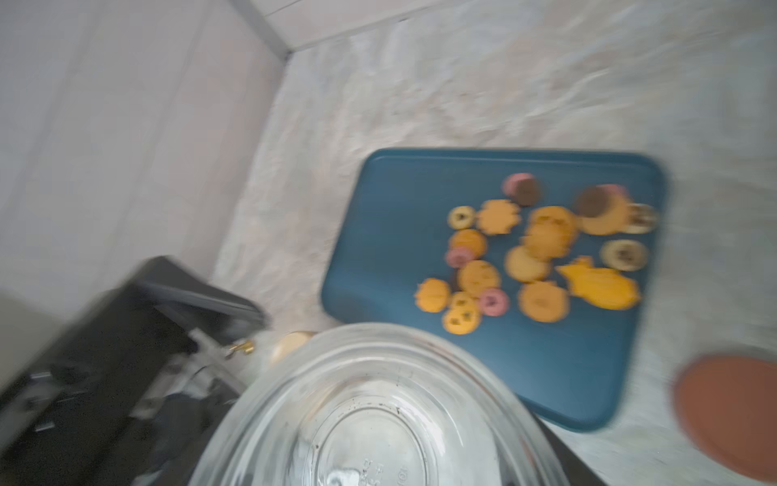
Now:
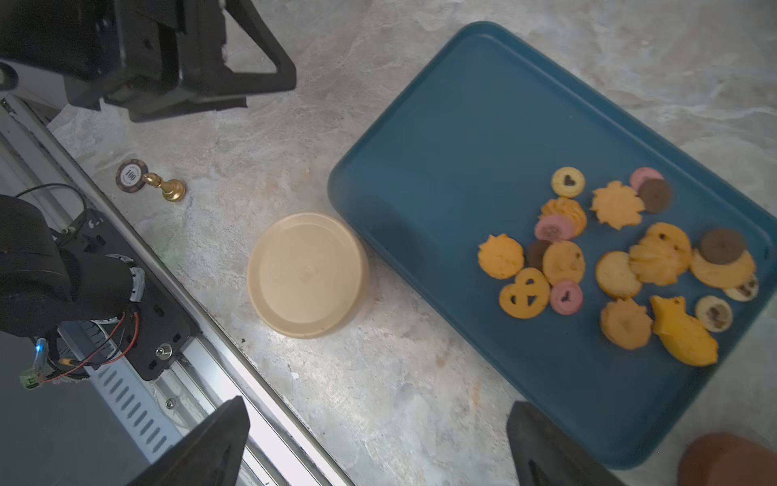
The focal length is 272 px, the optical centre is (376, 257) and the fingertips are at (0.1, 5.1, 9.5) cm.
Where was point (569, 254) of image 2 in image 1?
[477, 269]
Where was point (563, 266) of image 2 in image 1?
[477, 279]
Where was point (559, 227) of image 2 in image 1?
[461, 255]
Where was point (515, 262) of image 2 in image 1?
[442, 294]
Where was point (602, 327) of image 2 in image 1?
[524, 313]
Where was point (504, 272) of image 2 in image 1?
[438, 305]
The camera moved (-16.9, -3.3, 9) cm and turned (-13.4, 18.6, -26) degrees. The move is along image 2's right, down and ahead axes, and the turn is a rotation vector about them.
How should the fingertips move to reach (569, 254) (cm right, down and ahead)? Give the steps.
Match in image 1: (477, 269)
Lens distortion: small
Corrected for the turn = (477, 269) rotated by (13.4, -18.6, 26) degrees = (387, 229)
Disparity in x = 387 - 569 = -182 px
Pixels from centre = 387 - 376 = 11 px
Depth = (focal length · move right - pixels from centre · move ahead) / disparity = (272 · (-16.9) - 11 · 9) / (-182) = (-4596.8 - 99) / (-182) = -4695.8 / (-182) = 25.8 cm
Right of the camera = (x - centre x) · depth / focal length = (569 - 376) · 25.8 / 272 = 18.3 cm
Down from the camera = (y - centre y) · depth / focal length = (254 - 257) · 25.8 / 272 = -0.3 cm
From the fingertips = (right, down, depth) - fingertips = (18.3, -0.3, 25.8) - (0.1, 5.1, 9.5) = (18.2, -5.4, 16.3) cm
If I closed now, would that point be between the fingertips? no
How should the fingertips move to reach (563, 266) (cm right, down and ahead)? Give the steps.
Match in image 1: (477, 279)
Lens distortion: small
Corrected for the turn = (477, 279) rotated by (13.4, -18.6, 26) degrees = (382, 238)
Disparity in x = 382 - 563 = -181 px
Pixels from centre = 382 - 376 = 6 px
Depth = (focal length · move right - pixels from centre · move ahead) / disparity = (272 · (-16.9) - 6 · 9) / (-181) = (-4596.8 - 54) / (-181) = -4650.8 / (-181) = 25.7 cm
Right of the camera = (x - centre x) · depth / focal length = (563 - 376) · 25.7 / 272 = 17.7 cm
Down from the camera = (y - centre y) · depth / focal length = (266 - 257) · 25.7 / 272 = 0.9 cm
From the fingertips = (right, down, depth) - fingertips = (17.7, 0.9, 25.7) - (0.1, 5.1, 9.5) = (17.6, -4.2, 16.2) cm
If I closed now, would that point be between the fingertips? no
